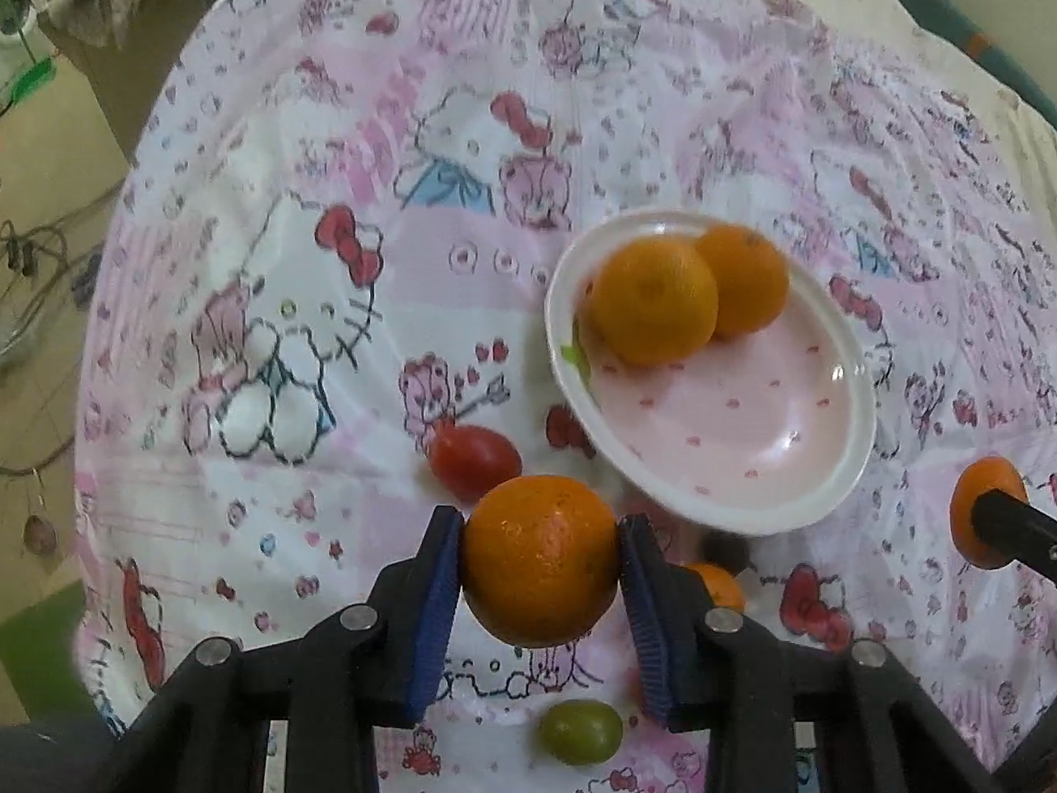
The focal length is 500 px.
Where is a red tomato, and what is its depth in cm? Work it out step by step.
Position in the image: (470, 458)
Edge pixels: (437, 478), (504, 437)
Size in the image = sqrt((504 - 437)^2 + (478 - 437)^2) = 79 px
Actual size: about 3.2 cm
Distance = focal length * actual size / size in the image = 500 * 3.2 / 79 = 20.3 cm
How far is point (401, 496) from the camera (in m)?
0.197
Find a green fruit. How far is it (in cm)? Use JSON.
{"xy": [578, 729], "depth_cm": 16.0}
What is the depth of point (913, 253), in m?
0.329
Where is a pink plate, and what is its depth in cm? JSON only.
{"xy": [749, 437], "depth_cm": 25.2}
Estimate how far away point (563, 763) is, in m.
0.166
